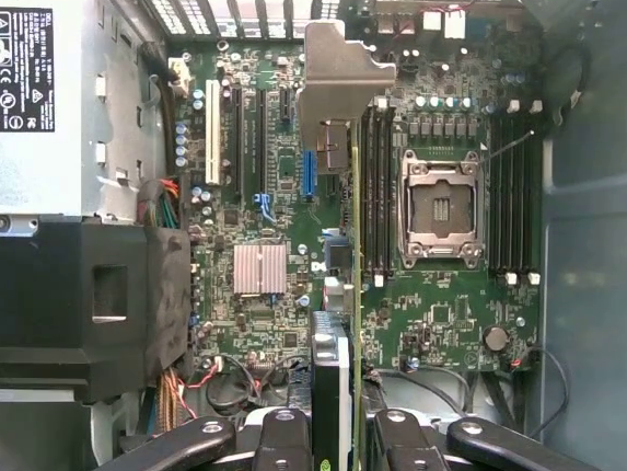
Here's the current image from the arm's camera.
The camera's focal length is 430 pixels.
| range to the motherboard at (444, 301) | 0.38 meters |
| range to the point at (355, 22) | 0.37 meters |
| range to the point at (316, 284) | 0.38 meters |
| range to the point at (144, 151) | 0.32 meters |
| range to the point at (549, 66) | 0.37 meters |
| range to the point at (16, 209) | 0.22 meters |
